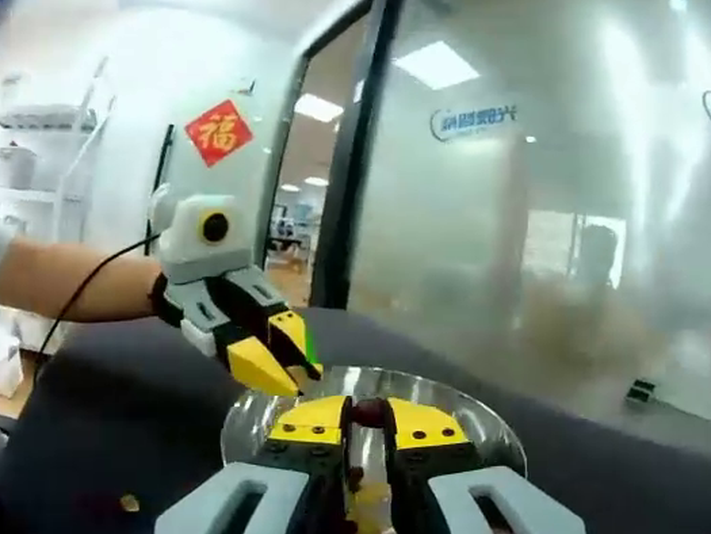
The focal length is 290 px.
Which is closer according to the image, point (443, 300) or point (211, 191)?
point (443, 300)

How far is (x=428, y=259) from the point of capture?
25.79 inches

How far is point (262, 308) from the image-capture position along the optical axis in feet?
0.709

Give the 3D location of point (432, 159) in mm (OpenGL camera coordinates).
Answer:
(189, 266, -654)

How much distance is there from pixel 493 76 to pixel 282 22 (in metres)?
1.921

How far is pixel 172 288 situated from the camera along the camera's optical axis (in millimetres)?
202

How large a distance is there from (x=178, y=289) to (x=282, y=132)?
5.776ft

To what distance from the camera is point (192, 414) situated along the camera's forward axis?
247 mm

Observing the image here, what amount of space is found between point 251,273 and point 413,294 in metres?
0.507

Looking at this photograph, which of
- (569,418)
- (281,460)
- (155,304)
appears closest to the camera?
(281,460)

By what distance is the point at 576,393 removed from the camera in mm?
346

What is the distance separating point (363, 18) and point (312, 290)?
4.857ft

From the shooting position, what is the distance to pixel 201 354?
0.390 m

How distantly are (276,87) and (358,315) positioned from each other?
1.650 m

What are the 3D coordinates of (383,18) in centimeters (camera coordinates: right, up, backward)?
(10.3, 99.3, -81.9)

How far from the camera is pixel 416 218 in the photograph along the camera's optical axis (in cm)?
69.5

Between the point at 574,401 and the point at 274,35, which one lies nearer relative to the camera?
the point at 574,401

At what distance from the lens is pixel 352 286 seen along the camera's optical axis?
911 millimetres

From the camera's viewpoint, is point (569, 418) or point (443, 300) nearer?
point (569, 418)

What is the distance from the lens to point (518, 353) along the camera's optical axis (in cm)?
45.2

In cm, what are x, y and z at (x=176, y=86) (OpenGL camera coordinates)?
(-119.6, 118.4, -133.4)

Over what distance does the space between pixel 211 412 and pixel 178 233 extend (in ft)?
0.664

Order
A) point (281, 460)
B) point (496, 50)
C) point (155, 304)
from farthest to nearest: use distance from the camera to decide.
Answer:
point (496, 50) > point (155, 304) > point (281, 460)
